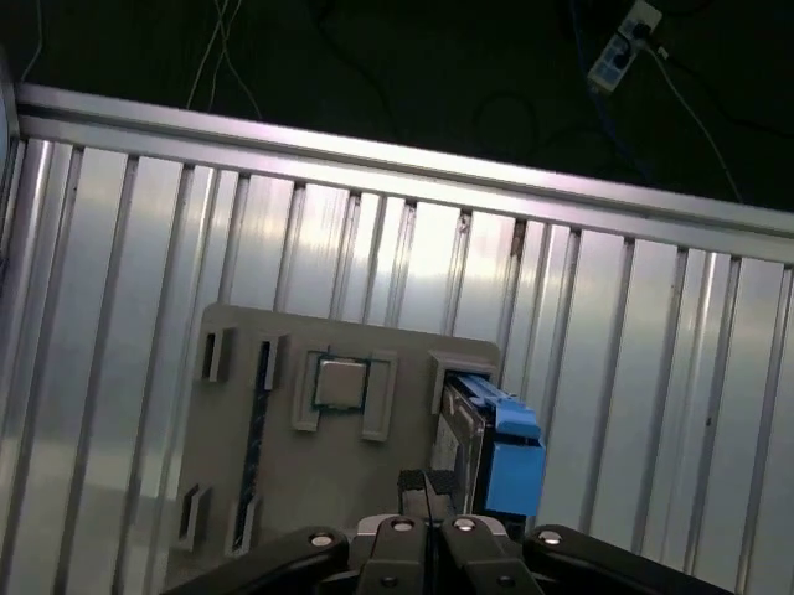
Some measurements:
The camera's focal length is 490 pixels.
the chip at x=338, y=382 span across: 3.2 cm.
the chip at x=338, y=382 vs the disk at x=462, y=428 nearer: The disk.
